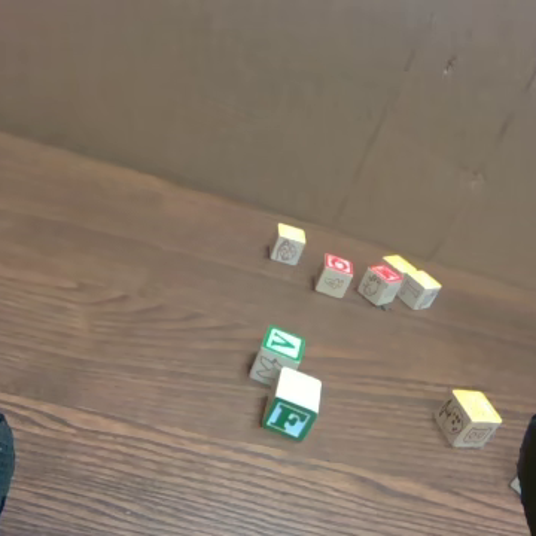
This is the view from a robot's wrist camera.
Should the hand be moved left or right to match up with the yellow block seen at (481, 411)? Answer: From the hand's current position, the yellow block seen at (481, 411) is to the right.
Determine the axial distance between the fingertips and the yellow block seen at (481, 411). Give it in metres. Answer: Depth-wise, along the approach, the yellow block seen at (481, 411) lies in front of the fingers by 0.203 m.
